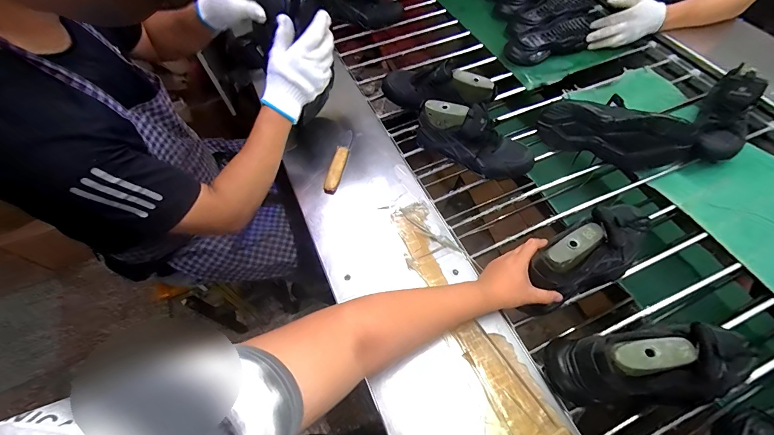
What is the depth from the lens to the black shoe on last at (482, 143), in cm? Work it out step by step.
Edge pixels: (420, 109), (533, 165)
True size across the line of sight: about 25.8 cm
Size in pixels = sqrt((533 - 420)^2 + (165 - 109)^2) = 126 px
Focal length: about 340 px
Distance = focal length * true size / size in pixels = 340 * 25.8 / 126 = 69.6 cm
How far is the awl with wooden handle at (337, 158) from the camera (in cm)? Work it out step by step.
Edge pixels: (349, 130), (327, 194)
True size across the line of sight: about 14.2 cm
Size in pixels = sqrt((349 - 327)^2 + (194 - 130)^2) = 68 px
Distance = focal length * true size / size in pixels = 340 * 14.2 / 68 = 71.0 cm
